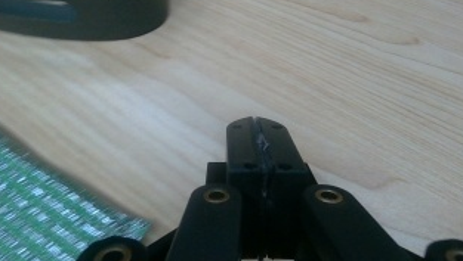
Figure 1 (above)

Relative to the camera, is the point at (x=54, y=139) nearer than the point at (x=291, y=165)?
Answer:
nope
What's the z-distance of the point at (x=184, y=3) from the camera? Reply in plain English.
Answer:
The depth of the point at (x=184, y=3) is 8 inches.
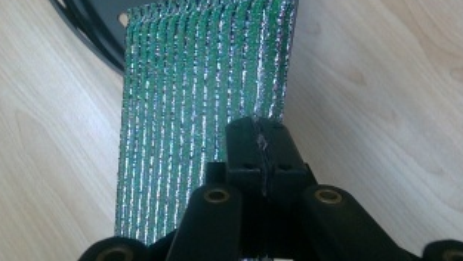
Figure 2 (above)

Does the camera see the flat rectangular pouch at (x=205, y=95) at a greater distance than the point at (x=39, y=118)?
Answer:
nope
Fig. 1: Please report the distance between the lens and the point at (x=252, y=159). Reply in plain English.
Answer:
The z-distance from the camera to the point at (x=252, y=159) is 3 inches.
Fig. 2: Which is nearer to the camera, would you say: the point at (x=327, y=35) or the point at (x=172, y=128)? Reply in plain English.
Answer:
Comparing the point at (x=327, y=35) with the point at (x=172, y=128), the nearer to the camera is the point at (x=172, y=128).
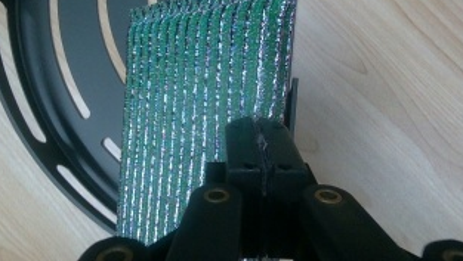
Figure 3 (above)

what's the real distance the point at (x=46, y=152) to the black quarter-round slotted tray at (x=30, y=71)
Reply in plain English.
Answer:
The black quarter-round slotted tray at (x=30, y=71) lies at a distance from the point at (x=46, y=152) of about 3 inches.
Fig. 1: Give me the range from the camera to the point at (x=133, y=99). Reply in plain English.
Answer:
Along the camera's viewing axis, the point at (x=133, y=99) is 7 inches out.
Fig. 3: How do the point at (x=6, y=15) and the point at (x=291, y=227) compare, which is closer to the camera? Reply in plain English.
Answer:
Measured from the camera, the closer of the point at (x=6, y=15) and the point at (x=291, y=227) is the point at (x=291, y=227).
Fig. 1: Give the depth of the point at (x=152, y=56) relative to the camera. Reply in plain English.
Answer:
Looking through the camera, the point at (x=152, y=56) is about 7 inches away.
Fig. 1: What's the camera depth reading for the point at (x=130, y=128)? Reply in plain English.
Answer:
Seen from the camera, the point at (x=130, y=128) lies at a depth of 6 inches.
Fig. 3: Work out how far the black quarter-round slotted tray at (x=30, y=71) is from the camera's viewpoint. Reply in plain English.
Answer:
The distance from the camera to the black quarter-round slotted tray at (x=30, y=71) comes out to 9 inches.
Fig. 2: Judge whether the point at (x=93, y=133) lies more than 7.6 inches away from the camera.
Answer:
yep
